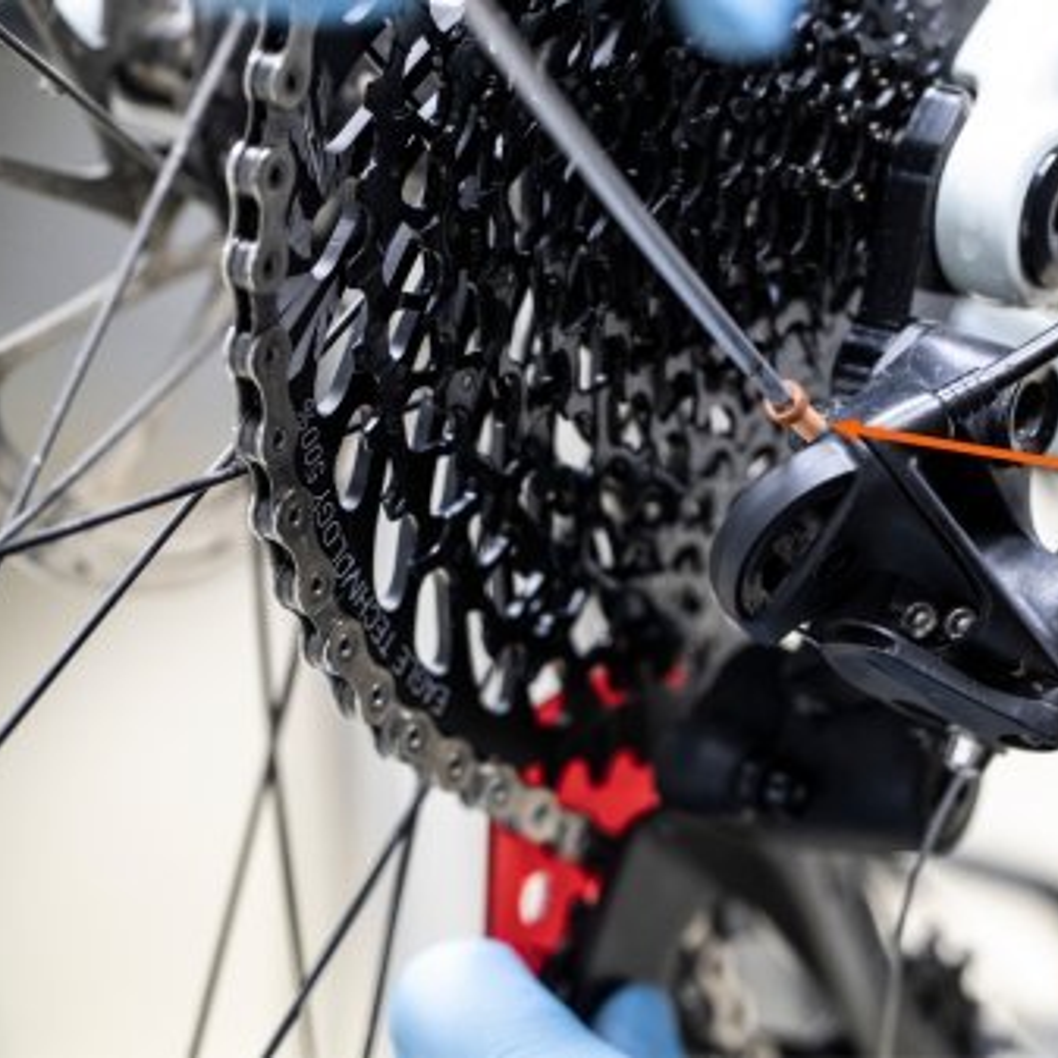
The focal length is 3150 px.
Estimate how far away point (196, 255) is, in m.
0.552
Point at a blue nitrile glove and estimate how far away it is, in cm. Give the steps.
Position in the image: (516, 1012)
Opposite edges: (394, 996), (679, 1037)
Size in pixels = sqrt((679 - 394)^2 + (1037 - 996)^2) = 288 px
Physical size: about 4.3 cm
Distance = focal length * physical size / size in pixels = 3150 * 4.3 / 288 = 47.0 cm
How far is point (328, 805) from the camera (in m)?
0.569
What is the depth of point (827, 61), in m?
0.454
